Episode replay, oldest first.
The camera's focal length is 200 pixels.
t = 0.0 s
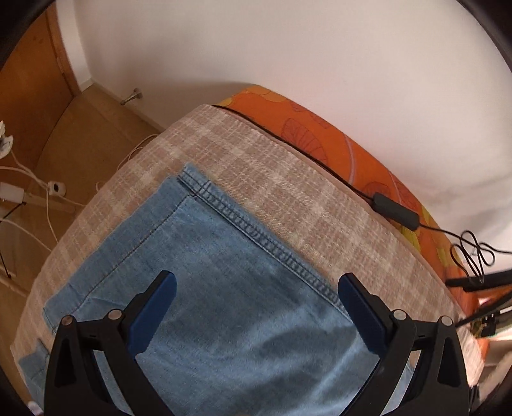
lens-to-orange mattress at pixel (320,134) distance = 21 cm
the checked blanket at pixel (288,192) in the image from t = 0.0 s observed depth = 17 cm
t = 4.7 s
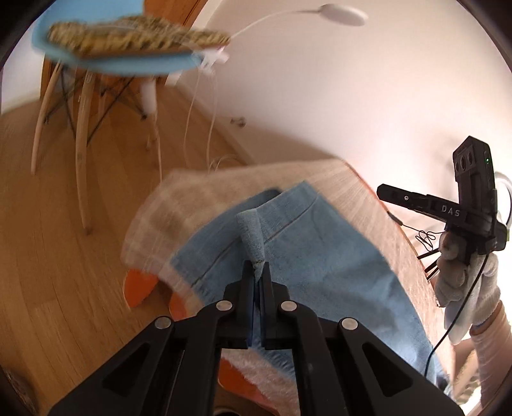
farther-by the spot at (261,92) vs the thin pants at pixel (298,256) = 58 cm
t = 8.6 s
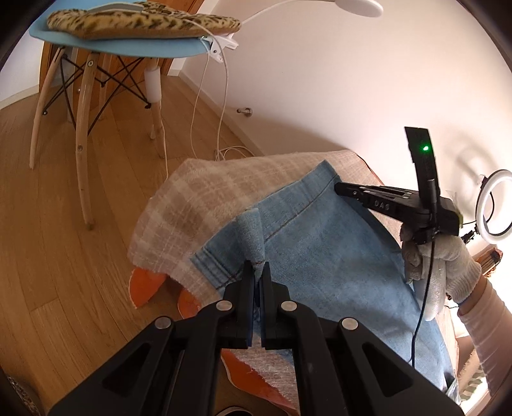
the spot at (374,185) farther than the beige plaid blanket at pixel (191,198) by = 27 cm
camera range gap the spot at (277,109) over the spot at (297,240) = 56 cm
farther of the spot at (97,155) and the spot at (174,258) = the spot at (97,155)
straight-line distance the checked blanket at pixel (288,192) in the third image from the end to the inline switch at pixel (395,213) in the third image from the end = 13 cm
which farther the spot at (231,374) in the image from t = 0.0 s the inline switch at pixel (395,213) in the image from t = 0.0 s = the inline switch at pixel (395,213) in the image from t = 0.0 s
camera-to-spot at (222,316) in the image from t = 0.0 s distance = 12 cm
